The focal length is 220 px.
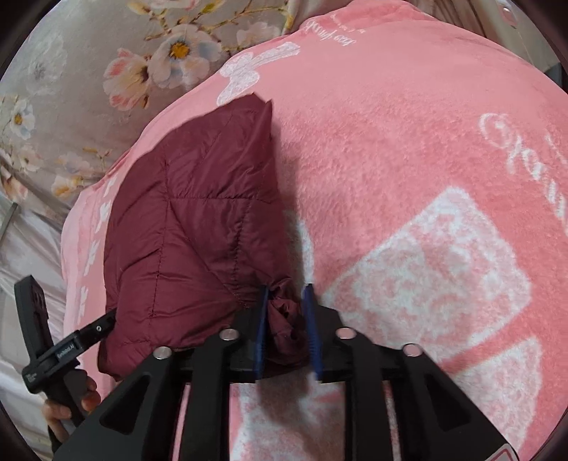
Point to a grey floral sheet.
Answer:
(107, 60)

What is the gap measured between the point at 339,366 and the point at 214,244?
92mm

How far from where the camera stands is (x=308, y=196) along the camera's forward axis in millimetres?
164

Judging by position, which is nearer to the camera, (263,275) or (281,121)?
(263,275)

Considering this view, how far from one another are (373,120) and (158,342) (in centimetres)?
23.1

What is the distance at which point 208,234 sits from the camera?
0.123 m

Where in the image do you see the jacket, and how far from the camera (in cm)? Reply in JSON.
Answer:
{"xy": [192, 227], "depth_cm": 12.6}

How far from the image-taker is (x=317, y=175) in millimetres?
168

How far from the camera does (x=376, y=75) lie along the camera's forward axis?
0.656ft

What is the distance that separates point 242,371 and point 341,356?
0.034 meters

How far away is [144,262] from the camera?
121 millimetres

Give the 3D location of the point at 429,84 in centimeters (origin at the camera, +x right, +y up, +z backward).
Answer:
(15.5, 16.6, -15.5)

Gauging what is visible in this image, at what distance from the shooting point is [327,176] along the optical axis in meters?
0.163

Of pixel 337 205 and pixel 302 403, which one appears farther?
pixel 337 205

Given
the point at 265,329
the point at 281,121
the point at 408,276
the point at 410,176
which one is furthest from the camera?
the point at 281,121

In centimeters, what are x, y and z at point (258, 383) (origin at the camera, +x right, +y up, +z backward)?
(-1.7, -9.5, -12.1)

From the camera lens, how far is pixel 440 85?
0.148 m

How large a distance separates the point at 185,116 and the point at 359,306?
21.54 inches

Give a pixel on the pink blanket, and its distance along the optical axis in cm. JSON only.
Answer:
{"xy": [408, 149], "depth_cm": 13.8}

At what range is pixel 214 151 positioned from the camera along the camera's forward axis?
14.3 centimetres
